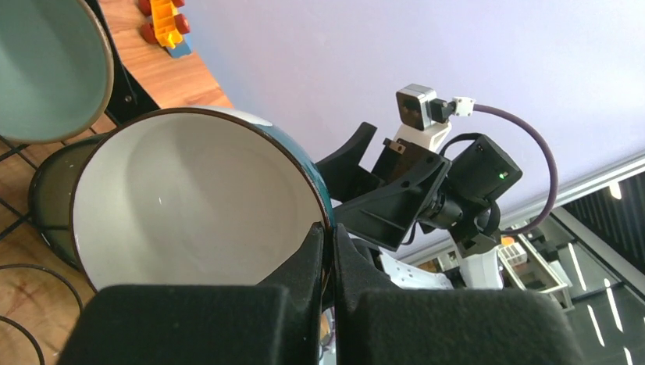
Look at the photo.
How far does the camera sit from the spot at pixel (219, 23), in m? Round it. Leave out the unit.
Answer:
0.65
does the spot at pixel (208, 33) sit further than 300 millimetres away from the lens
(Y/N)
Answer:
Y
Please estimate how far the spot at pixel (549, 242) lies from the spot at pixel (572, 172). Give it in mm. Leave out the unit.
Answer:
4116
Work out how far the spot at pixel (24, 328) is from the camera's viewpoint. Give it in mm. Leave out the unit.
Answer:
210
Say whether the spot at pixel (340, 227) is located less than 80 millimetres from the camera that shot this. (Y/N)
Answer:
N
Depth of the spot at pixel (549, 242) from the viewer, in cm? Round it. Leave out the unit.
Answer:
411
